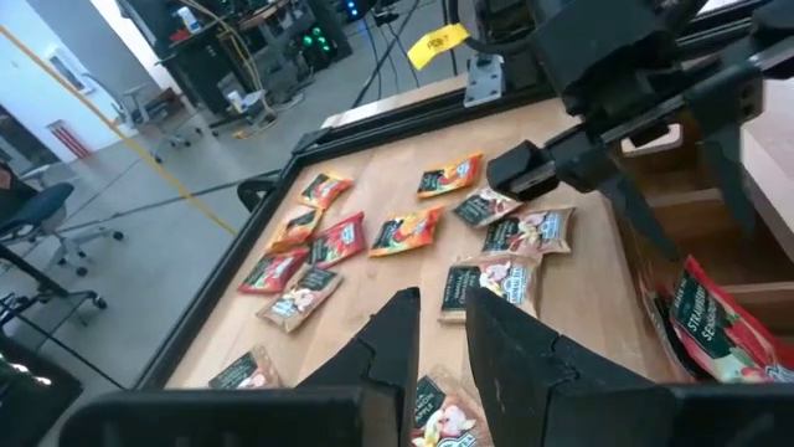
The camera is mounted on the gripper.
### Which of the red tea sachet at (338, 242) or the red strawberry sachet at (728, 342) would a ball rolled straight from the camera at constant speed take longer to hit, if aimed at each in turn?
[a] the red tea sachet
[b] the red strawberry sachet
a

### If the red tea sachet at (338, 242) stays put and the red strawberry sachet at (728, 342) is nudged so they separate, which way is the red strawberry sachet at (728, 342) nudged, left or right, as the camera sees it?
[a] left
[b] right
b

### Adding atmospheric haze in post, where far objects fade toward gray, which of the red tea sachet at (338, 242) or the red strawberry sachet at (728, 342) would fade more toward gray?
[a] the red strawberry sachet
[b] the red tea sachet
b

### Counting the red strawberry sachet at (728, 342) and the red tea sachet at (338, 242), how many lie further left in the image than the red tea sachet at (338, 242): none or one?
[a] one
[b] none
b

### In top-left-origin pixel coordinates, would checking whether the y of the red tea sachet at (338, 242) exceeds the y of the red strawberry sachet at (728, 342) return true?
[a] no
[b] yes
a

